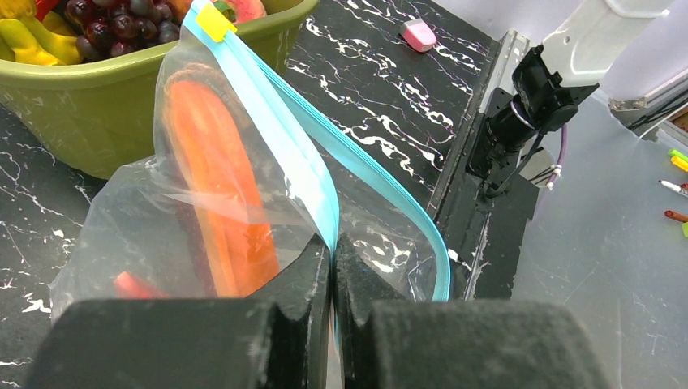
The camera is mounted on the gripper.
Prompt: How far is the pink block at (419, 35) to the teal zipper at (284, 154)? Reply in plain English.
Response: That's roughly 53.0 centimeters.

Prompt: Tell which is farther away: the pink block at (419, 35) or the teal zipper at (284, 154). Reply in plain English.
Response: I think the pink block.

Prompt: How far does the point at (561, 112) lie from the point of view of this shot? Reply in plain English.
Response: It's 41.7 centimeters away.

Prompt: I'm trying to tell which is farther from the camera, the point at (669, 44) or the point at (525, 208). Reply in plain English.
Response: The more distant is the point at (669, 44).

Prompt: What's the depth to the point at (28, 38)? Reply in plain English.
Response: About 25.9 centimeters from the camera.

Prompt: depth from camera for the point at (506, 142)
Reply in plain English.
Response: 50.2 centimeters.

